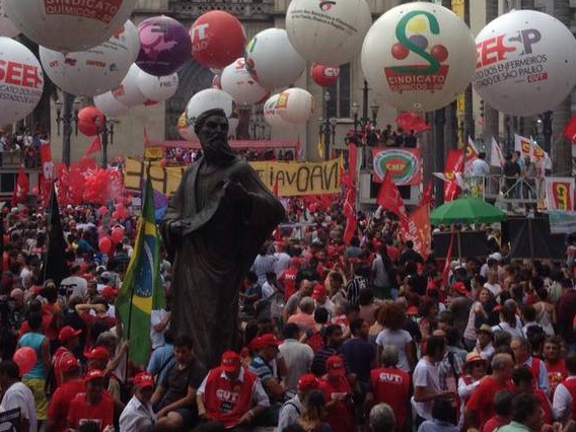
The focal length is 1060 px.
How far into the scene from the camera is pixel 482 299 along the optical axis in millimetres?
12618

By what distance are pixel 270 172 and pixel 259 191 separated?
1328 cm

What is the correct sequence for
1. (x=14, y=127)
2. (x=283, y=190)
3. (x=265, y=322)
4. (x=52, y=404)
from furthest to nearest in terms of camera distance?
(x=14, y=127) → (x=283, y=190) → (x=265, y=322) → (x=52, y=404)

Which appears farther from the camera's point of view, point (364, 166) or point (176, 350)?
point (364, 166)

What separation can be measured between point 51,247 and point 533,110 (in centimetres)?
746

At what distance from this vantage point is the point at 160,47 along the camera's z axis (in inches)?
858

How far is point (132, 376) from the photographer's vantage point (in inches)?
388

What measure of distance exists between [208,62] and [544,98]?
903 cm

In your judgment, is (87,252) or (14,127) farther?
(14,127)

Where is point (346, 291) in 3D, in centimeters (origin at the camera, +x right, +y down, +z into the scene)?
(82, 106, 1500)

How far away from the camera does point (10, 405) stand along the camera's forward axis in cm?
795

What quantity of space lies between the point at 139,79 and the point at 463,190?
9311 millimetres

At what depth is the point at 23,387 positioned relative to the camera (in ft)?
26.5

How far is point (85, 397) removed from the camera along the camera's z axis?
792 centimetres

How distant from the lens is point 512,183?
84.1ft

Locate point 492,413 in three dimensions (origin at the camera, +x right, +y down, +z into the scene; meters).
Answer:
(1.54, 1.48, 8.02)

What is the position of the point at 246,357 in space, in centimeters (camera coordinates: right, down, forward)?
(-35, 121, 913)

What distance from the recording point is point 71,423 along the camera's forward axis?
26.0 ft

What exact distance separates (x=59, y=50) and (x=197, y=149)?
133 ft

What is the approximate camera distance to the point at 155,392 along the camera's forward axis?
8485 millimetres

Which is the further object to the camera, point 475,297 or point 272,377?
point 475,297

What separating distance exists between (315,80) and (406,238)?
37.9 feet

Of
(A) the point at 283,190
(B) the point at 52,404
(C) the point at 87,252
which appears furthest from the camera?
(A) the point at 283,190
